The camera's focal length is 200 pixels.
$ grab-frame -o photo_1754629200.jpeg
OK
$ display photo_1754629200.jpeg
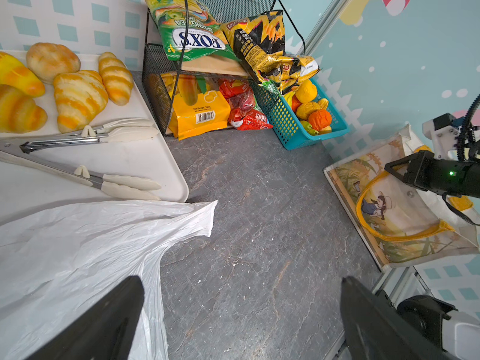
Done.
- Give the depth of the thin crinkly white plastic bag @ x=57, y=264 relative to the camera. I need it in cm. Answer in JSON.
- {"value_cm": 25.9}
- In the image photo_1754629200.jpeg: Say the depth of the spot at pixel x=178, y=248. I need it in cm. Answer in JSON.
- {"value_cm": 35.9}
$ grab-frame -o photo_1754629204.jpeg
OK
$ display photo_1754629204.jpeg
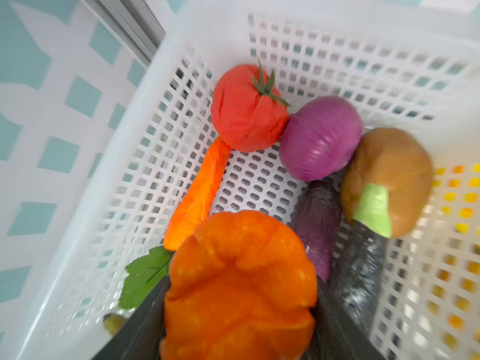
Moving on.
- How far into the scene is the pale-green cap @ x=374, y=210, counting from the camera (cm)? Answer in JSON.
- {"value_cm": 13.9}
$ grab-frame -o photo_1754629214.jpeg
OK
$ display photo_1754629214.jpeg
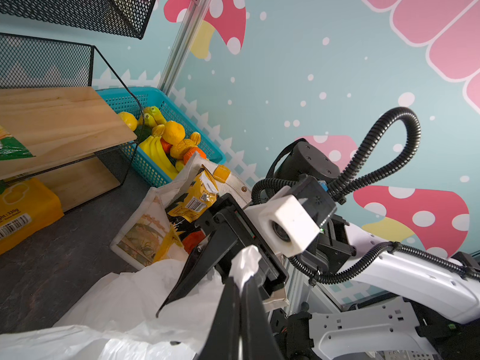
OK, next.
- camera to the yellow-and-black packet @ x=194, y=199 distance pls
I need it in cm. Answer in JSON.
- {"value_cm": 40.6}
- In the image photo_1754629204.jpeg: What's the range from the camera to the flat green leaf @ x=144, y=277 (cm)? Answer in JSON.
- {"value_cm": 18.0}
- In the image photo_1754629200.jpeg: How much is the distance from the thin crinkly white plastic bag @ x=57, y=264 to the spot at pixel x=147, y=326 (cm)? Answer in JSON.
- {"value_cm": 14.3}
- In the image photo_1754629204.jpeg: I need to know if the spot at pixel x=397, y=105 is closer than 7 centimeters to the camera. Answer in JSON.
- {"value": false}
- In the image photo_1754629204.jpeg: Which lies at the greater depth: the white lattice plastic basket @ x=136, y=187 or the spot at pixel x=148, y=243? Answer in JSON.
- {"value": "spot at pixel x=148, y=243"}
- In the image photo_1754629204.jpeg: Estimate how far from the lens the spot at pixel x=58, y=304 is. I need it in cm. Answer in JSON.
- {"value_cm": 15.4}
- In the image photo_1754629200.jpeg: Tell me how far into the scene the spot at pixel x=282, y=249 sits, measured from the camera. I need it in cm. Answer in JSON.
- {"value_cm": 45.7}
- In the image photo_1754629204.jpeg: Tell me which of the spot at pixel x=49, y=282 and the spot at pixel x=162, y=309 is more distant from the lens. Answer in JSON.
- {"value": "spot at pixel x=49, y=282"}
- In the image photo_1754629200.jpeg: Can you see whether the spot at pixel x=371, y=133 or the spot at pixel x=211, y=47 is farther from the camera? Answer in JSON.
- {"value": "spot at pixel x=371, y=133"}
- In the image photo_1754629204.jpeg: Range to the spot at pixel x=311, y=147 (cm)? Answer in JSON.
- {"value_cm": 15.6}
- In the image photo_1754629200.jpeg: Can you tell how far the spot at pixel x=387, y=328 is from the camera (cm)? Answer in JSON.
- {"value_cm": 6.7}
